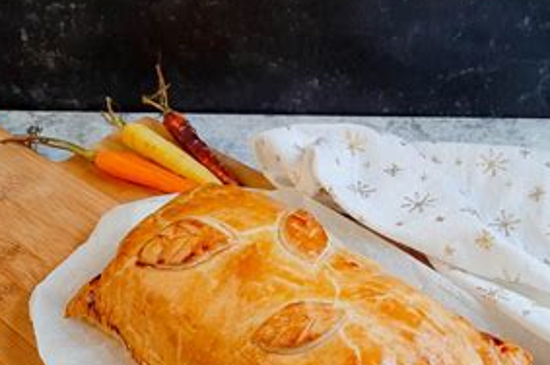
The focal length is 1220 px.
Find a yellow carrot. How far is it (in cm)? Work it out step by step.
Pixel: (158, 148)
Endpoints: (103, 113), (218, 181)
Span in pixels = √((218 − 103)² + (181 − 113)²) = 134 px
Physical span ≈ 9.7 cm
Depth = focal length × physical span / span in pixels = 1220 × 9.7 / 134 = 88.3 cm
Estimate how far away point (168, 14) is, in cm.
92.6
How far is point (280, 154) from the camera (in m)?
0.85
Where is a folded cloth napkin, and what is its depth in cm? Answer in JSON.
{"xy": [508, 249], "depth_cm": 78.3}
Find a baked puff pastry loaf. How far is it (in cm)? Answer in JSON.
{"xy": [308, 358], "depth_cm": 69.6}
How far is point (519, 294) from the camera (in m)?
0.79
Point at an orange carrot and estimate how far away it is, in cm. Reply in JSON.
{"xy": [111, 164], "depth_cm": 87.5}
